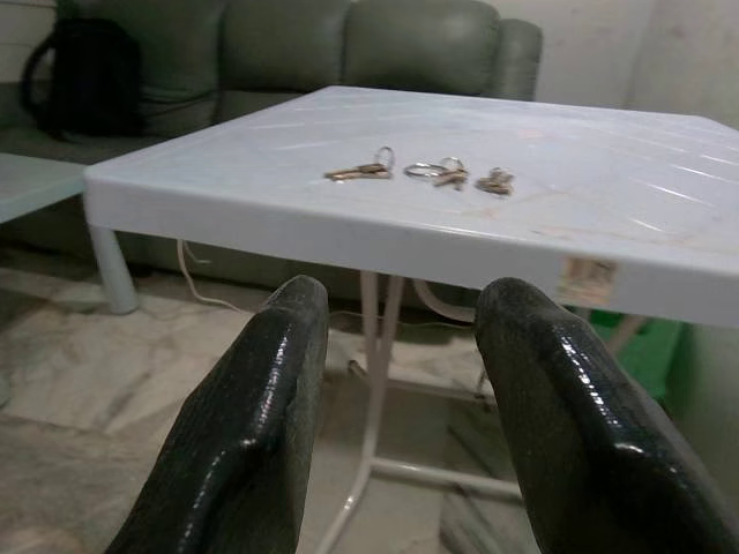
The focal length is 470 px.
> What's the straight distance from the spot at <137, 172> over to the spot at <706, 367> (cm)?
roughly 110.2 centimetres
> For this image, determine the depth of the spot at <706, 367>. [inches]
roughly 38.2 inches
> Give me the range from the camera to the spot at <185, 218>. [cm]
roughly 35.8 centimetres
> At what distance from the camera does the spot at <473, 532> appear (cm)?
roughly 89.4 centimetres
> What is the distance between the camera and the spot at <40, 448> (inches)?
roughly 40.1 inches
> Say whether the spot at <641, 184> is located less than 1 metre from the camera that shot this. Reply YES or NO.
YES
